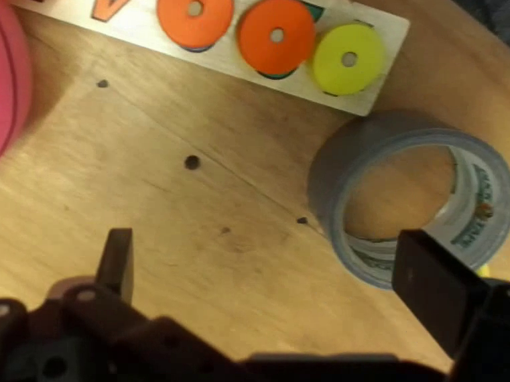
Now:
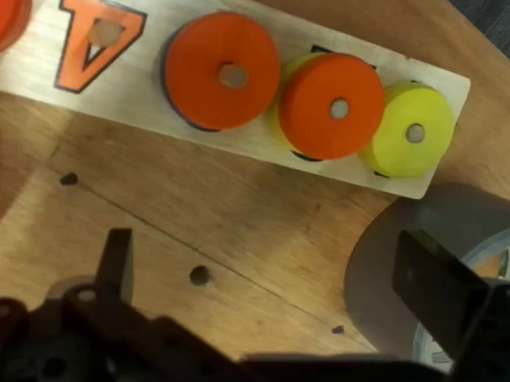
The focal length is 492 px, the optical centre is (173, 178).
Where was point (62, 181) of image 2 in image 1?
[98, 84]
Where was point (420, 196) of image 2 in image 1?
[365, 113]
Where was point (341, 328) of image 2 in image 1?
[305, 220]
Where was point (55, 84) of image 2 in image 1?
[92, 16]
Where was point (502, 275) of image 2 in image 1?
[454, 193]
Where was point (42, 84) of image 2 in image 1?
[84, 15]
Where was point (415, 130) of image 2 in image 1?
[349, 57]
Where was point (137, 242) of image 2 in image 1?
[148, 132]
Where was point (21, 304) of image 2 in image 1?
on the gripper
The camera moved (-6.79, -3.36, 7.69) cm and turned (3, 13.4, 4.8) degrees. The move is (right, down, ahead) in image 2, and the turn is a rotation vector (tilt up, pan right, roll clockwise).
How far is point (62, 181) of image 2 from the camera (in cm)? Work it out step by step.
Match in image 1: (98, 84)
Lens distortion: small
Corrected for the turn = (98, 84) rotated by (-3, -13.4, -4.8) degrees = (-32, 117)
Disparity in x = -32 - 62 = -94 px
Pixels from centre = -32 - 173 = -205 px
Depth = (focal length * move right - pixels from centre * move ahead) / disparity = (492 * (-6.79) - (-205) * 7.69) / (-94) = (-3340.68 - (-1576.45)) / (-94) = -1764.23 / (-94) = 18.8 cm
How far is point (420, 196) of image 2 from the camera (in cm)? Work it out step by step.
Match in image 1: (365, 113)
Lens distortion: small
Corrected for the turn = (365, 113) rotated by (-3, -13.4, -4.8) degrees = (236, 132)
Disparity in x = 236 - 420 = -184 px
Pixels from centre = 236 - 173 = 63 px
Depth = (focal length * move right - pixels from centre * move ahead) / disparity = (492 * (-6.79) - 63 * 7.69) / (-184) = (-3340.68 - 484.47) / (-184) = -3825.15 / (-184) = 20.8 cm
